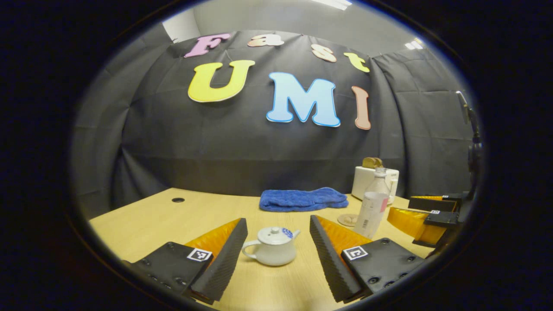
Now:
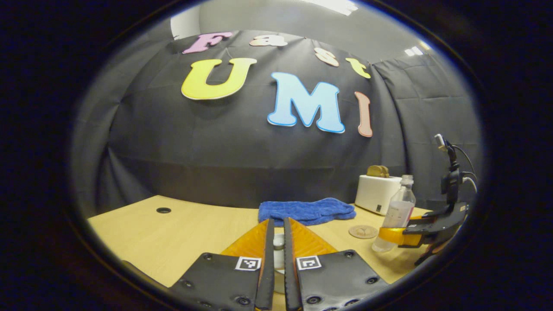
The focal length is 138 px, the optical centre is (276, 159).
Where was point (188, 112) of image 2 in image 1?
[195, 113]
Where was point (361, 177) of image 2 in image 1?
[357, 168]
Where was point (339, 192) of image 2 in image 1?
[337, 182]
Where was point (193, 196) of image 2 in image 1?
[204, 186]
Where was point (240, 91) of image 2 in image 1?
[241, 92]
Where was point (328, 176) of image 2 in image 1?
[325, 167]
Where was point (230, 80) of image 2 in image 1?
[231, 83]
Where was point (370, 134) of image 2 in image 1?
[367, 126]
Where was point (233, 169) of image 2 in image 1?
[238, 162]
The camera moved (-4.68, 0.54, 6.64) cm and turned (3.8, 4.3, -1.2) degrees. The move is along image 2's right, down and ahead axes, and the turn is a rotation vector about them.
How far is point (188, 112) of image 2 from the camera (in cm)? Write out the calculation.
In image 1: (195, 113)
Lens distortion: too large to triangulate
Estimated depth ≈ 46.3 cm
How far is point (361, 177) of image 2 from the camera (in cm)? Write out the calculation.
In image 1: (357, 168)
Lens distortion: too large to triangulate
Estimated depth ≈ 54.8 cm
